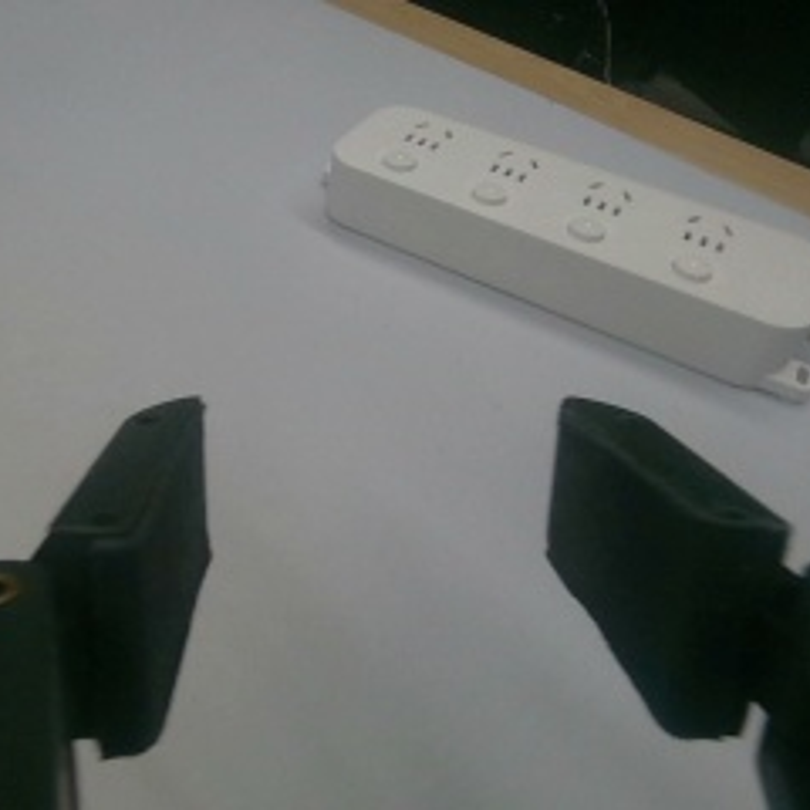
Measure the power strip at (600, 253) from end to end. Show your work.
Real size ≈ 19.2 cm
Edges: (331, 159), (809, 326)
Size in pixels = √((809 − 331)² + (326 − 159)²) = 506 px
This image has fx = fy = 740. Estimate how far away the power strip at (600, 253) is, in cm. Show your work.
Depth = focal length × real size / size in pixels = 740 × 19.2 / 506 = 28.1 cm
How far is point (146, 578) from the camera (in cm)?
6.9
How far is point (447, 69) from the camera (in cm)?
46.1
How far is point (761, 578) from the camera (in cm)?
6.9
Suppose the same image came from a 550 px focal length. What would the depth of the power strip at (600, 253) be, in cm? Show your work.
Depth = focal length × real size / size in pixels = 550 × 19.2 / 506 = 20.9 cm
